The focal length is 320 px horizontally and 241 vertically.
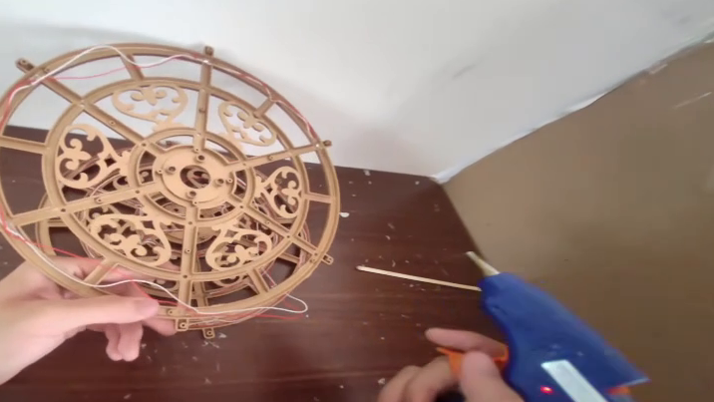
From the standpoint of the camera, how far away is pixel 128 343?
0.141 m

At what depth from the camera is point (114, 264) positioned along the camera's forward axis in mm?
152

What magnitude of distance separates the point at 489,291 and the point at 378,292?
0.161 metres

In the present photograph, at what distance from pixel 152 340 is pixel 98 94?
238mm

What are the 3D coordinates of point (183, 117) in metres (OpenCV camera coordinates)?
(-0.118, -0.085, 0.225)

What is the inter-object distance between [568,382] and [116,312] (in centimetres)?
21.7

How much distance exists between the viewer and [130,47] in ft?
0.675

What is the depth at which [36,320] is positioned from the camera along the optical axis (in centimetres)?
10.1

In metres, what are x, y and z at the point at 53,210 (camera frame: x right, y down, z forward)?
(-0.167, 0.000, 0.140)

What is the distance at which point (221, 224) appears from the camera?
21.6 cm

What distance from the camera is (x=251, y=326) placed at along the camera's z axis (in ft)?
0.818

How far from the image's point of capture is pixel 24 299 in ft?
0.346

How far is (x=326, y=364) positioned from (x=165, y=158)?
0.259 metres

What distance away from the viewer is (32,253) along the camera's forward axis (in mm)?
123

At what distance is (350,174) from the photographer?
476 mm

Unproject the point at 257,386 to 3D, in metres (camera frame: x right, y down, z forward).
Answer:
(-0.064, 0.189, 0.220)
